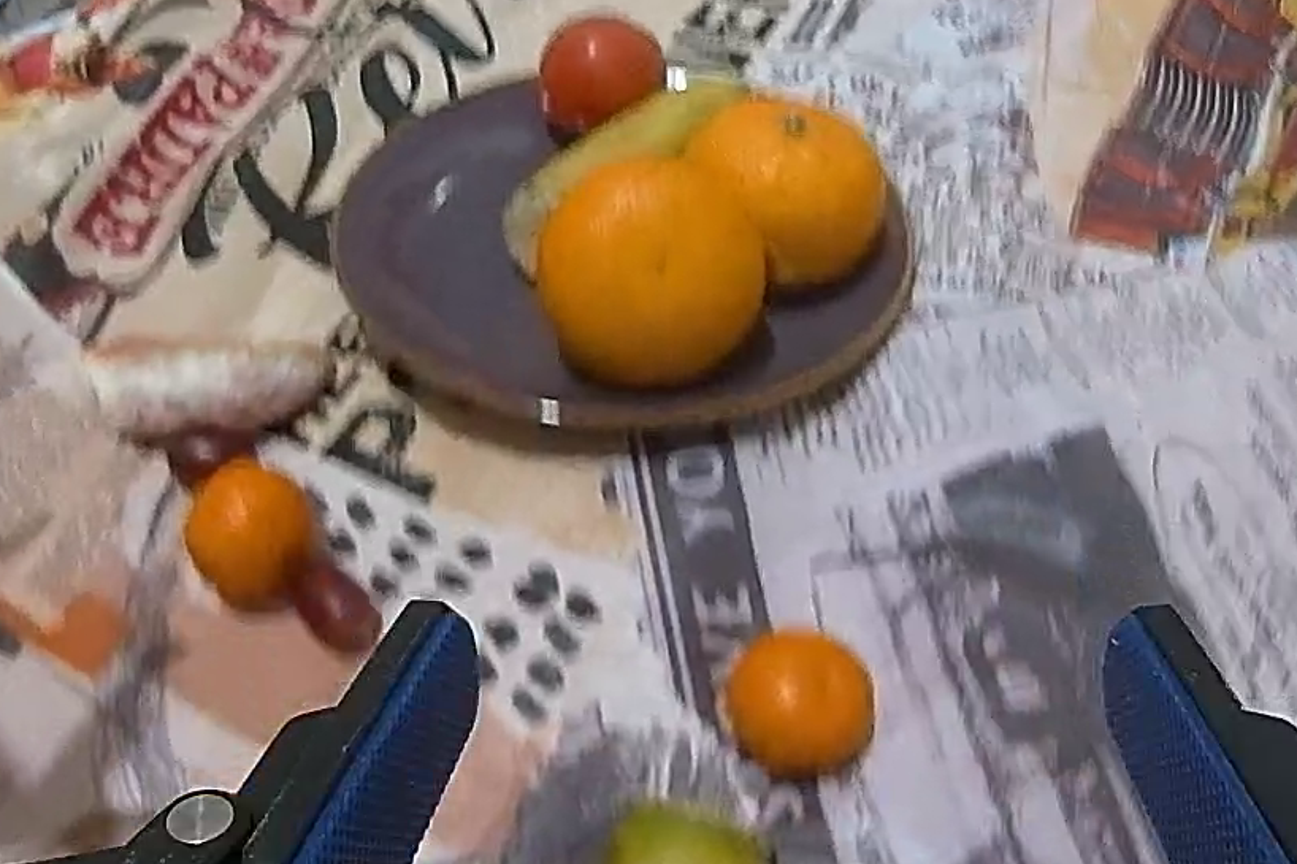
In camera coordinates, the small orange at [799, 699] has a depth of 209 millimetres.
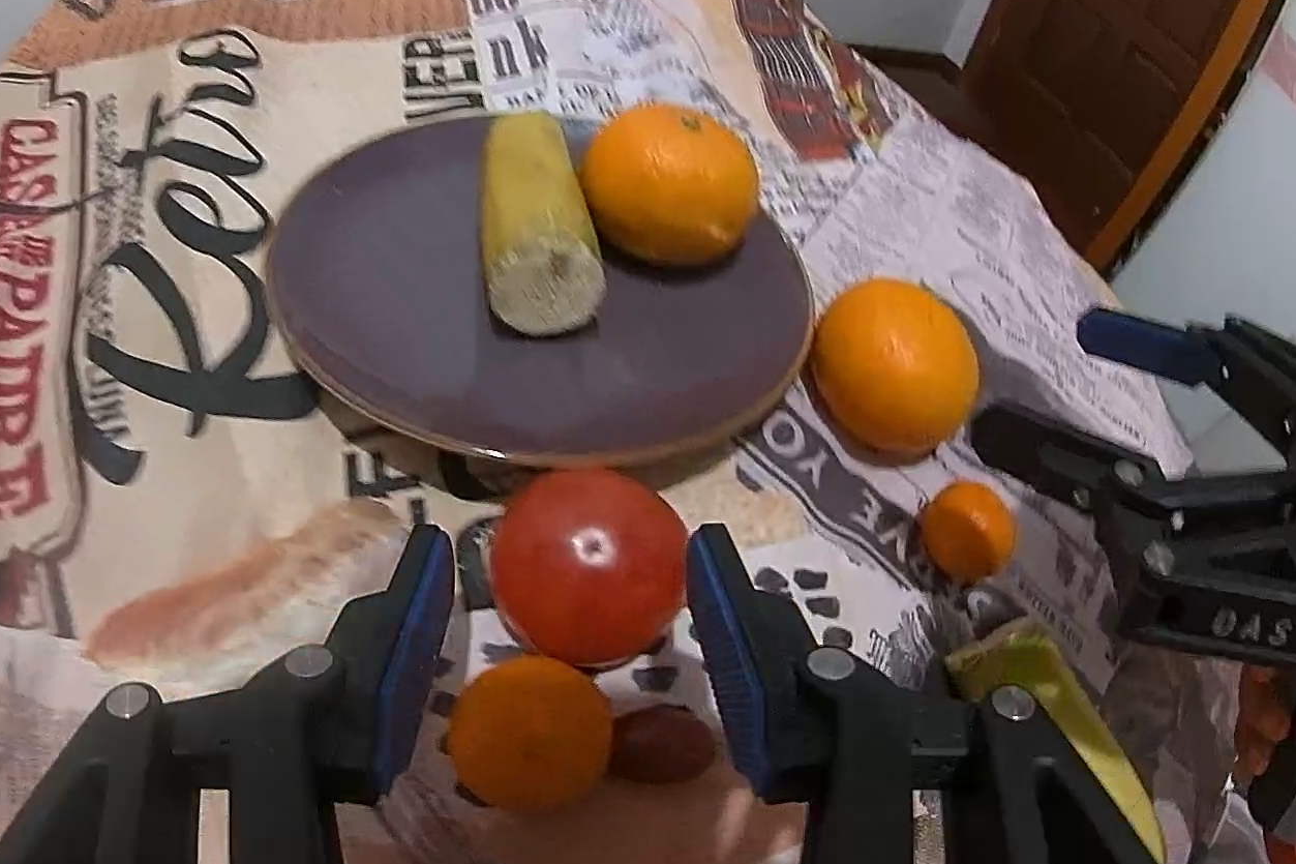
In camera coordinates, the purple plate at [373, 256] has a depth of 221 millimetres.
